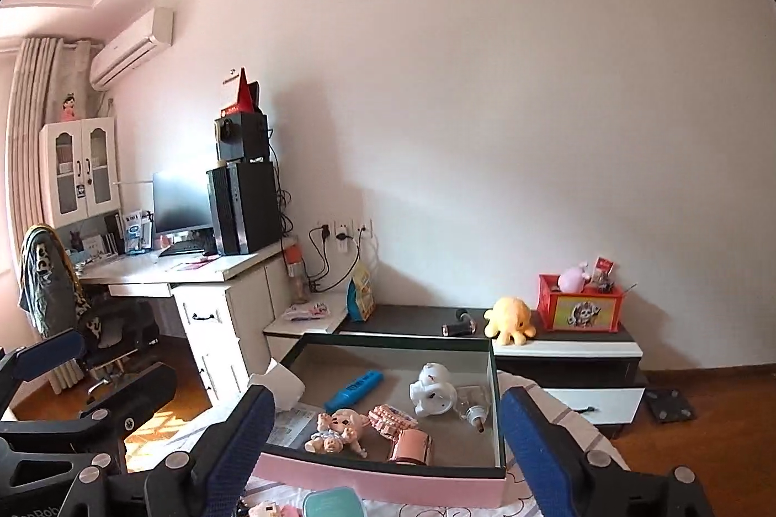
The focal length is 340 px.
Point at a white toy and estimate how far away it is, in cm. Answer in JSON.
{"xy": [432, 393], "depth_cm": 36.8}
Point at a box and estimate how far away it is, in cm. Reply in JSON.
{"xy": [589, 311], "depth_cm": 110.7}
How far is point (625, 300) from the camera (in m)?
1.24
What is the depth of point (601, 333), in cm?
109.9
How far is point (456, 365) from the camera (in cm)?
46.3
